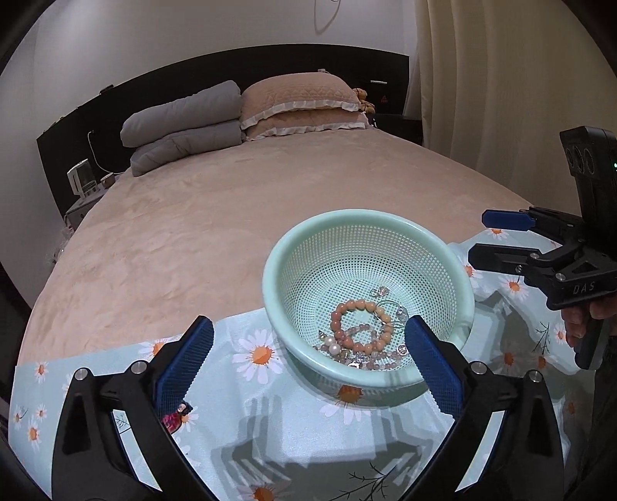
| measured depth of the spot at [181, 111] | 84 cm. |
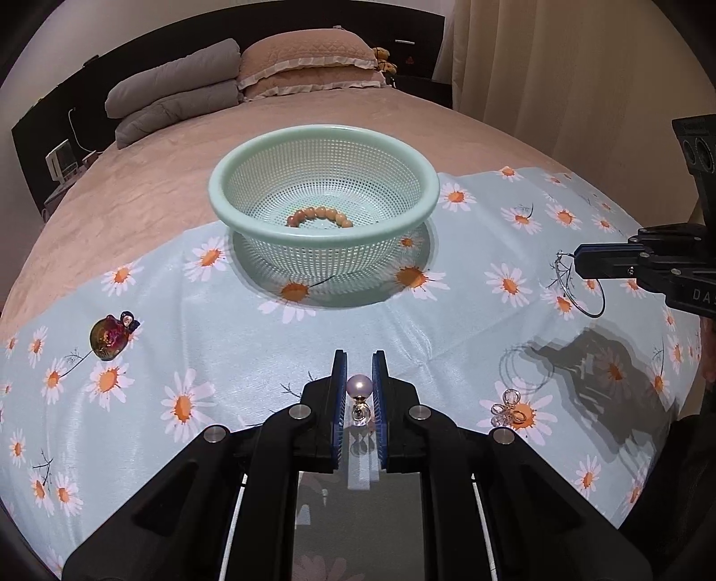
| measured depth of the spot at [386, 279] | 24 cm. |
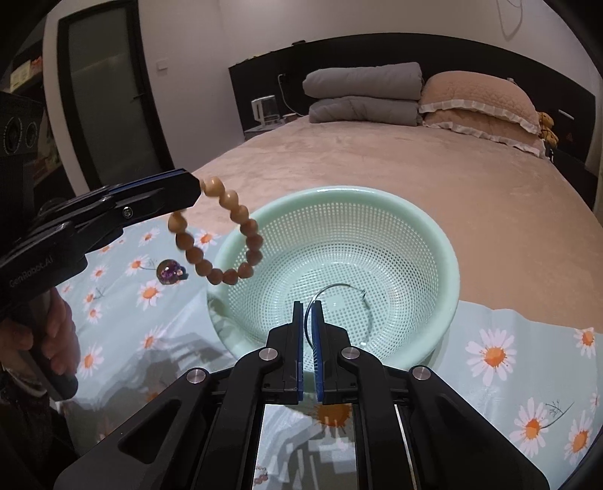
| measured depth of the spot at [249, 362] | 7 cm. |
